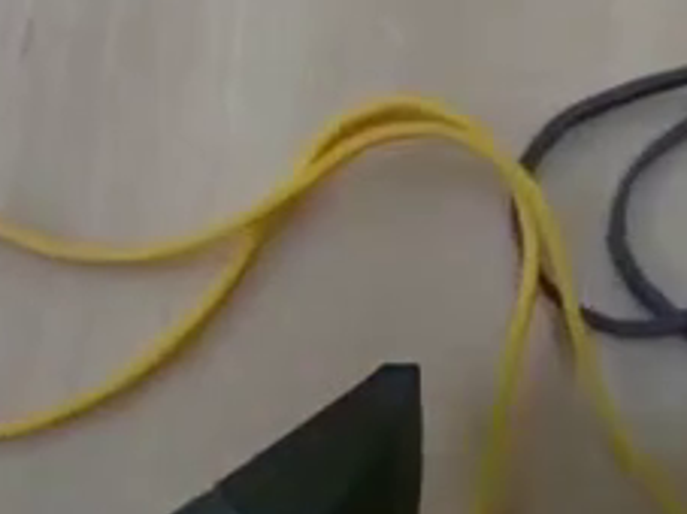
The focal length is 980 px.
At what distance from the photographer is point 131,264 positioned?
12.5 cm

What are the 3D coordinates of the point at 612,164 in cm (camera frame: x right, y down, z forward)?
(3.4, -1.2, 12.1)

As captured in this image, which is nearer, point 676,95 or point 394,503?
point 394,503

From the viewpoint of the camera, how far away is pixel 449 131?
0.400ft

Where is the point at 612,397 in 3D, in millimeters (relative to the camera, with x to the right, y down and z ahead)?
(33, 17, 116)

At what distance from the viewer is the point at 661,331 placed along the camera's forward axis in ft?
0.381

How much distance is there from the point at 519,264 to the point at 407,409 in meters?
0.032

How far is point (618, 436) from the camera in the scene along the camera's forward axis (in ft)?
0.376

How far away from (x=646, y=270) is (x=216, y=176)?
55mm

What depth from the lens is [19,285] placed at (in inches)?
4.95

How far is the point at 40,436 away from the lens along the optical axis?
122mm

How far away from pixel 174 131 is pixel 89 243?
17 mm

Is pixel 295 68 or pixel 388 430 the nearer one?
pixel 388 430

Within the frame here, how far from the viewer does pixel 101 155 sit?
0.420 feet

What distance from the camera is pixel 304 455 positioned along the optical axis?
8.3cm

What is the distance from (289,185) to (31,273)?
3.3cm
